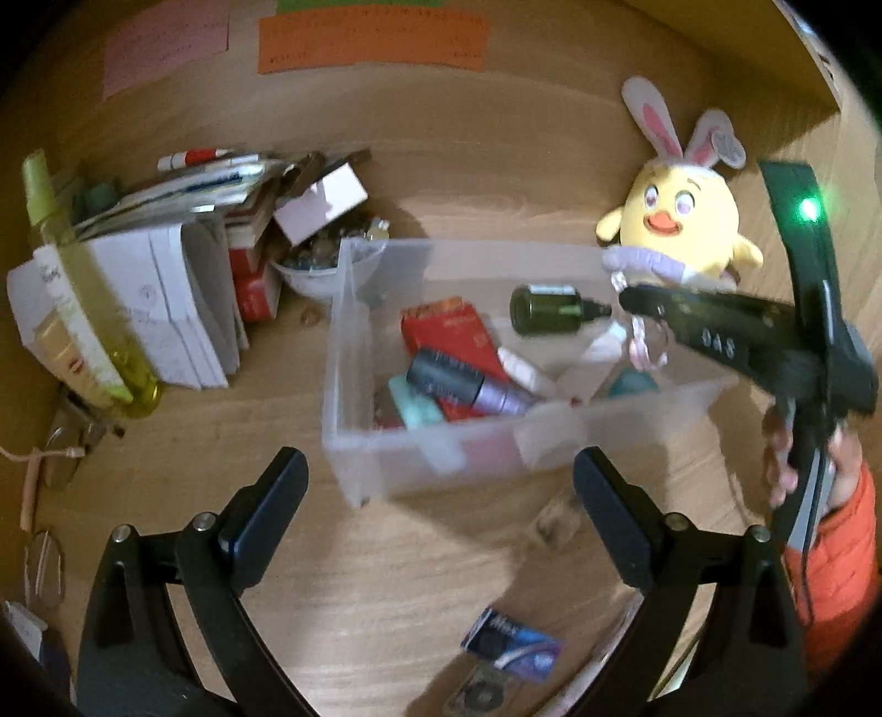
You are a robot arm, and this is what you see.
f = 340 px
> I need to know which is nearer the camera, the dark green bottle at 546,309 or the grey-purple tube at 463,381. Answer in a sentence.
Looking at the dark green bottle at 546,309 and the grey-purple tube at 463,381, what sits nearer the lens is the grey-purple tube.
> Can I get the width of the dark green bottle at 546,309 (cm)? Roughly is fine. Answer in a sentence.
The width across the dark green bottle at 546,309 works out to 4 centimetres.
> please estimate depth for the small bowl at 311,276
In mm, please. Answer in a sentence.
The camera is separated from the small bowl at 311,276 by 243 millimetres.
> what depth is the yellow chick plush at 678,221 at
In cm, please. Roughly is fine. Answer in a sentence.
The camera sees the yellow chick plush at 678,221 at a depth of 27 centimetres.
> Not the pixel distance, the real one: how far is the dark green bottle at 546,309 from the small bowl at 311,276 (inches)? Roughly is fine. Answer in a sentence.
Going straight from the dark green bottle at 546,309 to the small bowl at 311,276 covers 7 inches.
